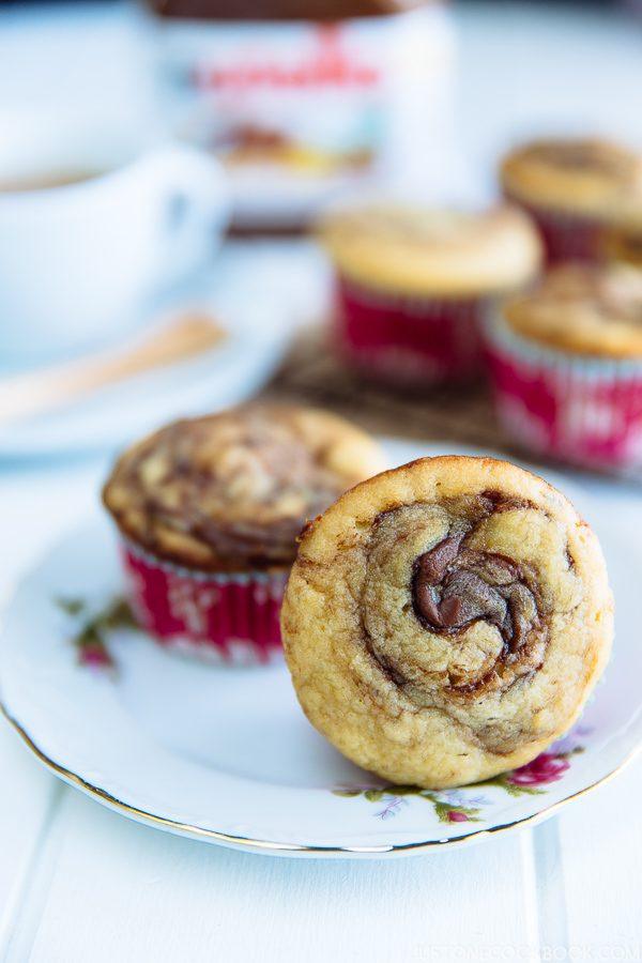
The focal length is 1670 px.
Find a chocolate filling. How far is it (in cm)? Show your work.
Location: (477, 599)
Opposite edges: (422, 554), (541, 652)
Apparent size = sqrt((541 - 422)^2 + (652 - 554)^2) = 154 px
Real size ≈ 3.2 cm
Distance = focal length * real size / apparent size = 1670 * 3.2 / 154 = 34.7 cm
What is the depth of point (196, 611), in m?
0.408
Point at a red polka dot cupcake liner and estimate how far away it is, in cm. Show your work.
Location: (205, 609)
Opposite edges: (128, 583), (278, 632)
Apparent size = sqrt((278 - 128)^2 + (632 - 583)^2) = 158 px
Real size ≈ 3.9 cm
Distance = focal length * real size / apparent size = 1670 * 3.9 / 158 = 41.2 cm
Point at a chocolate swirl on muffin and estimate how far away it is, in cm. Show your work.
Location: (445, 618)
Opposite edges: (330, 737), (567, 503)
Apparent size = sqrt((567 - 330)^2 + (737 - 503)^2) = 333 px
Real size ≈ 6.9 cm
Distance = focal length * real size / apparent size = 1670 * 6.9 / 333 = 34.6 cm
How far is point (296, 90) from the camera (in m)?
0.652
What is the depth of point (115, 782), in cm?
34.9
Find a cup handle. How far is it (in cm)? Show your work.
Location: (186, 211)
Opposite edges: (179, 280), (192, 148)
Apparent size = sqrt((192 - 179)^2 + (280 - 148)^2) = 133 px
Real size ≈ 4.3 cm
Distance = focal length * real size / apparent size = 1670 * 4.3 / 133 = 54.0 cm
